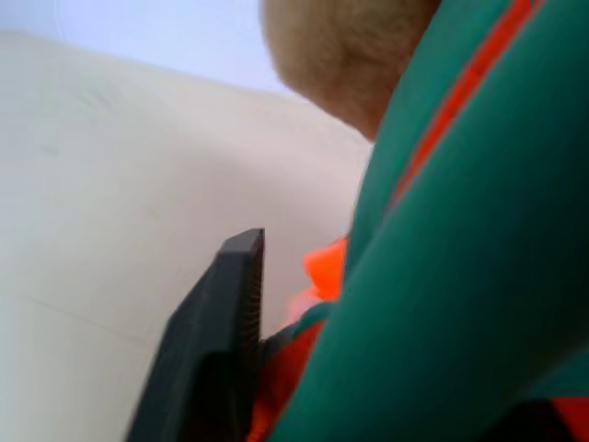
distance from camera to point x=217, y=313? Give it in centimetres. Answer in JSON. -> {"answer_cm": 6.5}
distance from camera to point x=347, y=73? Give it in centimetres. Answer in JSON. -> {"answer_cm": 8.4}
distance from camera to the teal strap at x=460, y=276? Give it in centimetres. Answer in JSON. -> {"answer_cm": 4.6}
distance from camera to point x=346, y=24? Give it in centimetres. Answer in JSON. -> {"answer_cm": 7.5}
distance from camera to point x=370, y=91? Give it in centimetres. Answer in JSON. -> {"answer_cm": 8.4}
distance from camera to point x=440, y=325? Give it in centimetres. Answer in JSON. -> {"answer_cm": 5.3}
